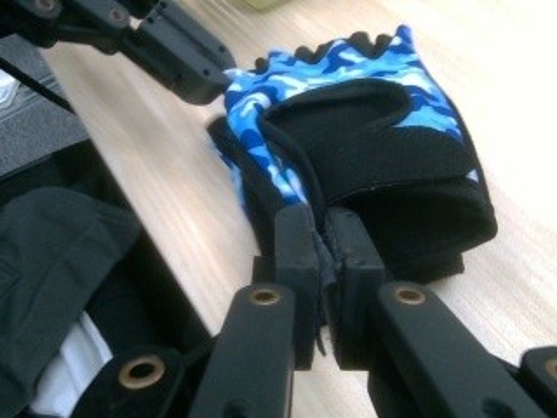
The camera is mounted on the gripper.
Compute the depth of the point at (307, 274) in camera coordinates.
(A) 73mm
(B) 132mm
A
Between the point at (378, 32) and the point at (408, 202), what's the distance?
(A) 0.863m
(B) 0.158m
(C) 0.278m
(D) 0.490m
B
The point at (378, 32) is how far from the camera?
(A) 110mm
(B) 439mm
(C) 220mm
C
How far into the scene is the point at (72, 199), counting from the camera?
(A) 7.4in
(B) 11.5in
B
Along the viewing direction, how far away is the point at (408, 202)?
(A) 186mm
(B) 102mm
B
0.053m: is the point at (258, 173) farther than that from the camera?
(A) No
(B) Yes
B
